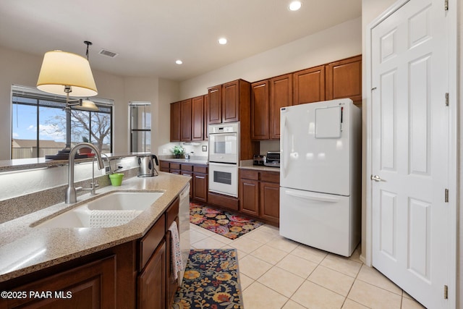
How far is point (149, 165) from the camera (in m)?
2.348
